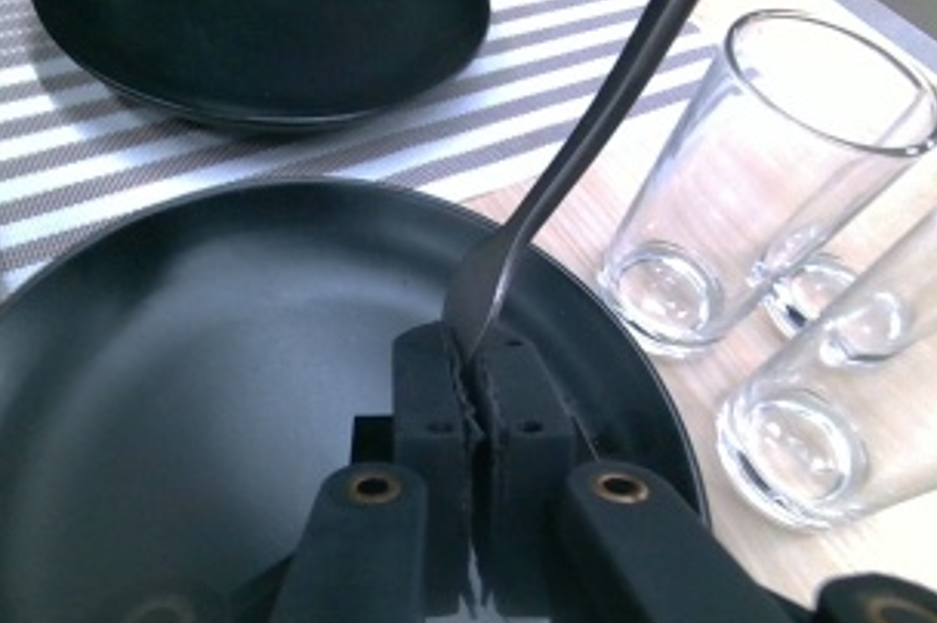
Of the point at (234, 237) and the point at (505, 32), the point at (234, 237) is higher.
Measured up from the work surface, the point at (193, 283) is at 2 centimetres.
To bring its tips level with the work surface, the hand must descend 11 centimetres.
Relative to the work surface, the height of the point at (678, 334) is 2 centimetres.
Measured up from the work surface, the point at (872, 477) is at 5 centimetres.
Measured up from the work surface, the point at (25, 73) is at 0 centimetres.
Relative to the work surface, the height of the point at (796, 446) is 4 centimetres.
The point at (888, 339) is 8 centimetres above the work surface.
